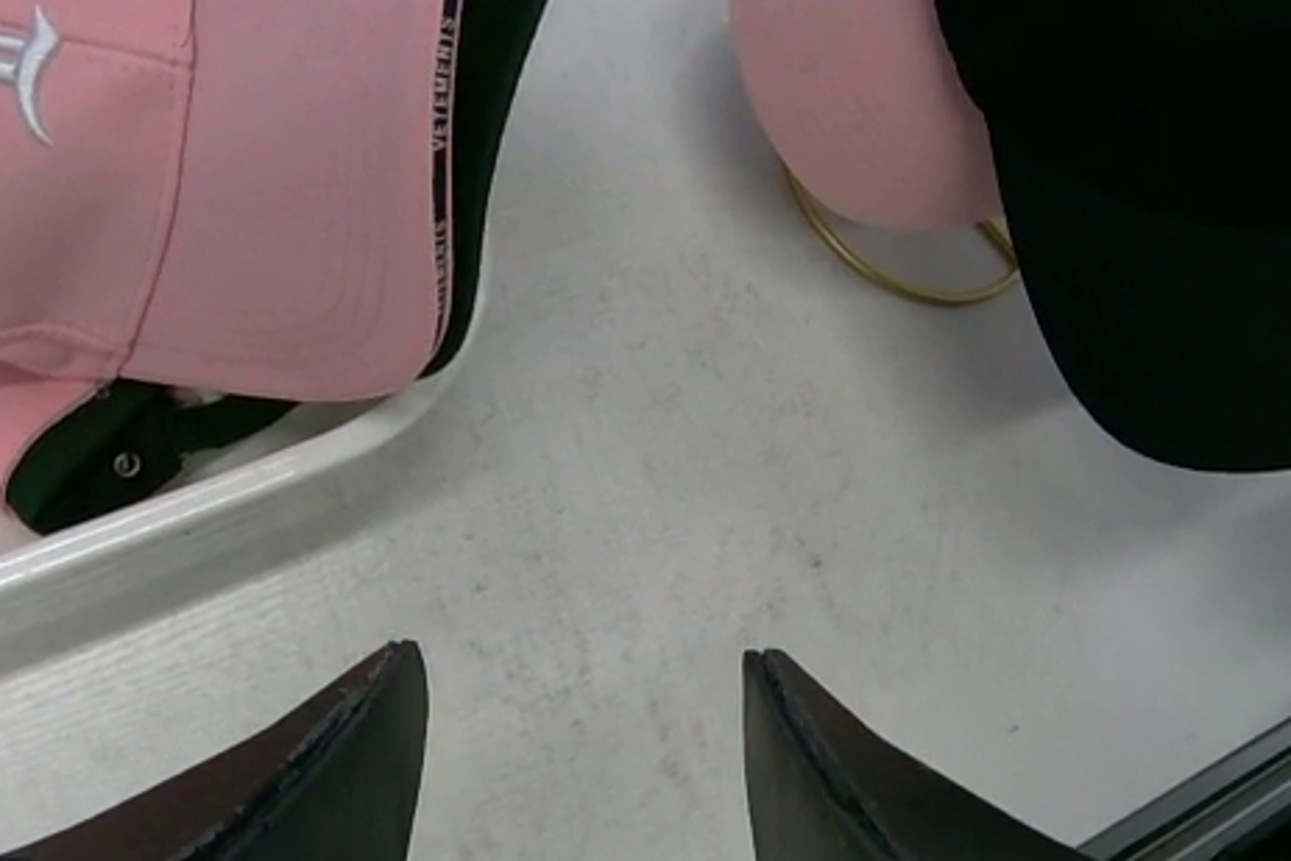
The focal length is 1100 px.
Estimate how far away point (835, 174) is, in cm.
39.2
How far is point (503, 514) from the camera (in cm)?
40.0
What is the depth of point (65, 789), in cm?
33.8
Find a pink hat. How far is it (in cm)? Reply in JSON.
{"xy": [87, 123], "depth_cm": 25.2}
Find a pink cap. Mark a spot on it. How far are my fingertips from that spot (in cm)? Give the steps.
Where the fingertips would meet: pixel (587, 668), depth ~ 14.9 cm
Pink cap: pixel (849, 76), depth ~ 36.4 cm
Forward = object depth - fingertip depth = 36.4 - 14.9 = 21.5 cm
Right of the fingertips ~ 8.0 cm
Down from the fingertips ~ -17.2 cm
Total distance = sqrt(forward**2 + right**2 + down**2) = sqrt(21.5**2 + 8.0**2 + (-17.2)**2) = 28.7 cm
